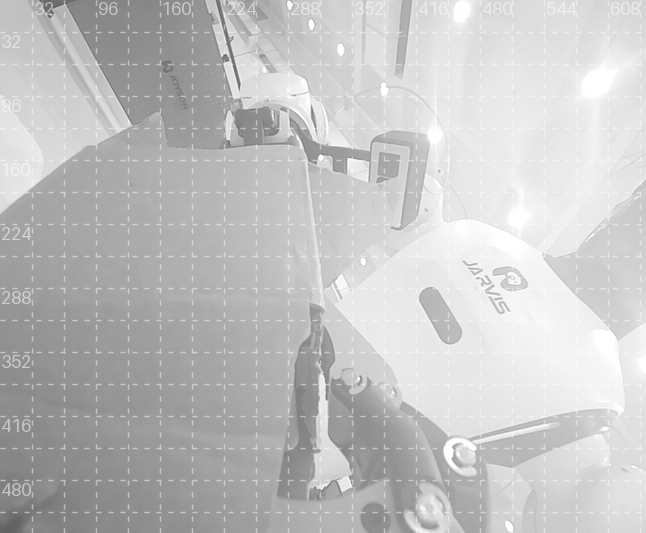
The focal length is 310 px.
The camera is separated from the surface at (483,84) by 438 centimeters.
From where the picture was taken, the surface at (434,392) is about 31 centimeters away.
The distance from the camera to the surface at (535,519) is 30 centimeters.
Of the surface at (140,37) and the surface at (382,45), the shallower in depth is the surface at (140,37).
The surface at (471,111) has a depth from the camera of 468 centimeters.
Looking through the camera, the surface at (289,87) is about 32 centimeters away.
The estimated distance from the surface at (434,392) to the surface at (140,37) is 312 centimeters.
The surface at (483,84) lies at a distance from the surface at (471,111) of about 37 centimeters.
